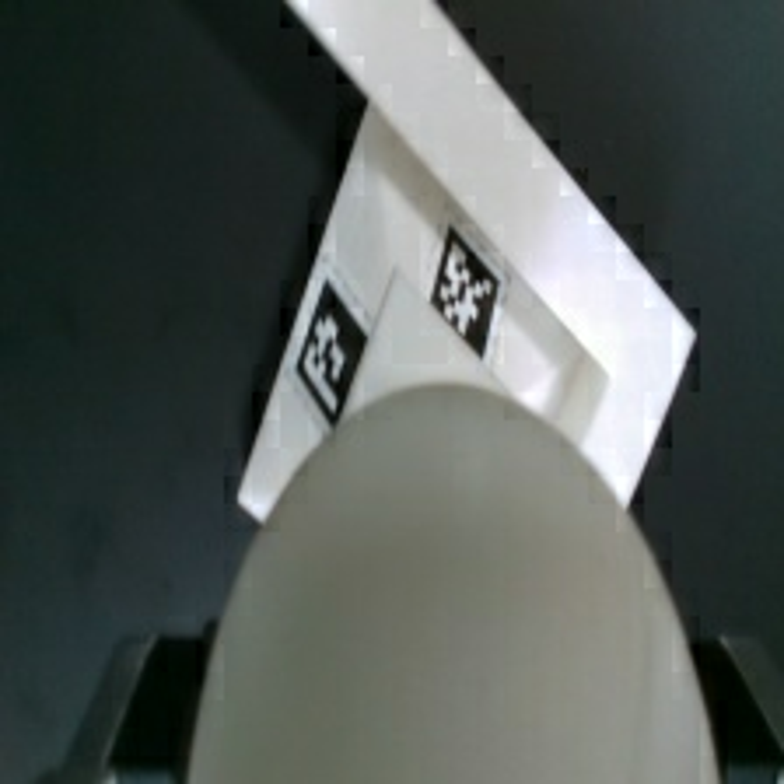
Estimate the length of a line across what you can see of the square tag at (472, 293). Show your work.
Physical size ≈ 2.1 cm
Endpoints: (434, 284), (495, 299)
Size in pixels = sqrt((495 - 434)^2 + (299 - 284)^2) = 63 px
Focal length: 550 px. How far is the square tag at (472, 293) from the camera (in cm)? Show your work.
Depth = focal length * physical size / size in pixels = 550 * 2.1 / 63 = 18.3 cm
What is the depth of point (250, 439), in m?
0.193
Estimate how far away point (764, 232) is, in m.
0.199
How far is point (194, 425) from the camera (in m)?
0.190
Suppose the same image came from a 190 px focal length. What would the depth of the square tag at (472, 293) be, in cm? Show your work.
Depth = focal length * physical size / size in pixels = 190 * 2.1 / 63 = 6.3 cm
